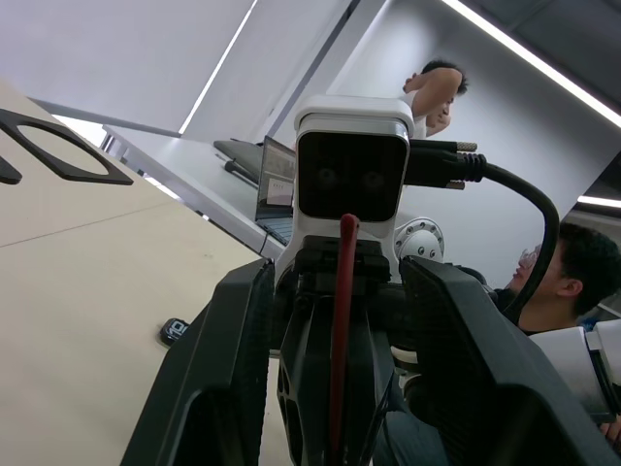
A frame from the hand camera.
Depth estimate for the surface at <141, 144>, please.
105.6 centimeters.
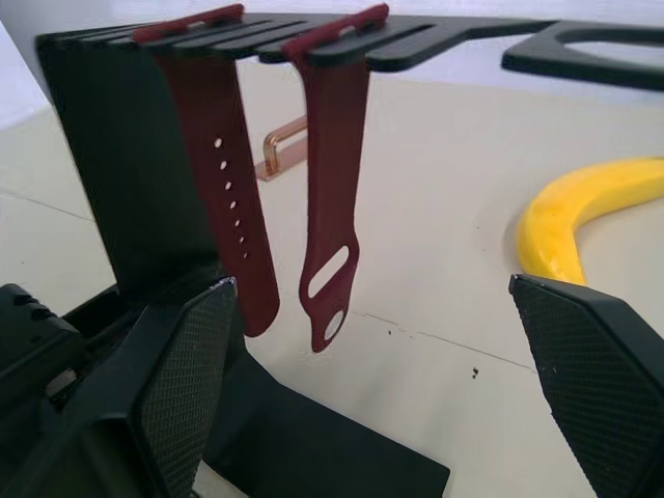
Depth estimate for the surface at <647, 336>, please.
6.6 centimeters.
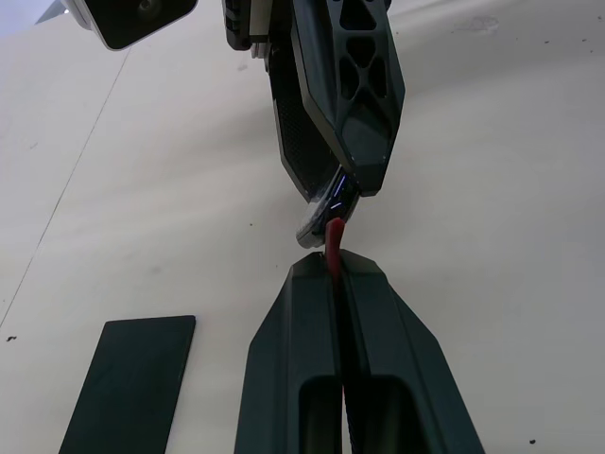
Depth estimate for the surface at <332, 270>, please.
8.1 centimeters.
